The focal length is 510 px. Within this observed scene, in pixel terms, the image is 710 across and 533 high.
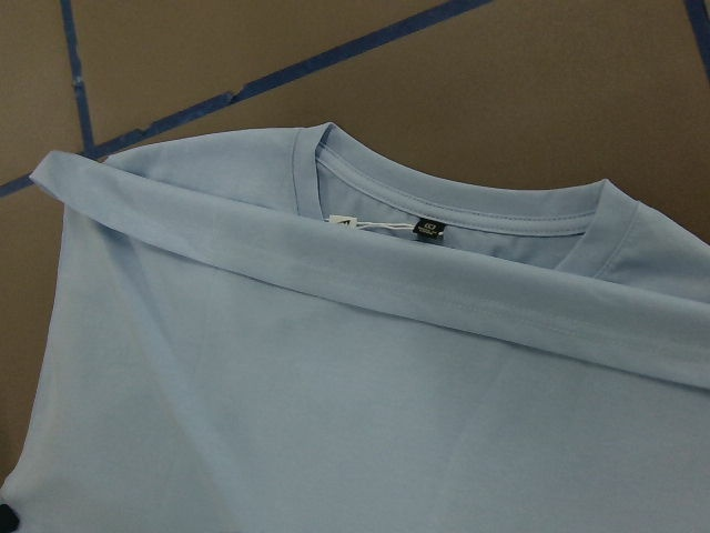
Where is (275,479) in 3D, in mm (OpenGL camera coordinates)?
(-49, -131, -315)

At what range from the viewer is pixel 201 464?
33.3cm

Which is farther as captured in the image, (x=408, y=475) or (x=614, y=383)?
(x=408, y=475)

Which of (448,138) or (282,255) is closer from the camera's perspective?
(448,138)

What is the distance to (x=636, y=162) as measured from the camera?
25.8cm

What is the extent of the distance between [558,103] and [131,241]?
0.29m

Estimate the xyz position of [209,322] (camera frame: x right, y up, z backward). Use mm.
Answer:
(-96, -38, -336)

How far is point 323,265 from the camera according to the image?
12.17 inches

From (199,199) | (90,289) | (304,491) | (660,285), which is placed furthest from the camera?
(90,289)

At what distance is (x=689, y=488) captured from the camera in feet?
0.80

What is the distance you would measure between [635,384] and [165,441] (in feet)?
0.94

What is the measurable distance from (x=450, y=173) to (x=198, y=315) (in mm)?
186

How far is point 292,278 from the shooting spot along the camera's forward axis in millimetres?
316

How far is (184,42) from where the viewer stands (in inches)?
13.87

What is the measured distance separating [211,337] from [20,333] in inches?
6.89

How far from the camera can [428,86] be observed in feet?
0.97

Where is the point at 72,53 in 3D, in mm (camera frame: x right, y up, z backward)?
(-215, 160, -388)

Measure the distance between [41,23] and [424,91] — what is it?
31.8 cm

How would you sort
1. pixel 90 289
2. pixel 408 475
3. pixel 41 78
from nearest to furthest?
pixel 408 475 → pixel 90 289 → pixel 41 78

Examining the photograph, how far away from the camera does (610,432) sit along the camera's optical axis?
0.26m

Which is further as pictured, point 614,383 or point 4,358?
point 4,358

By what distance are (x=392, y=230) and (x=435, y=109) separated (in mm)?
73

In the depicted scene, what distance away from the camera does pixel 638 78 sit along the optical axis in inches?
10.23
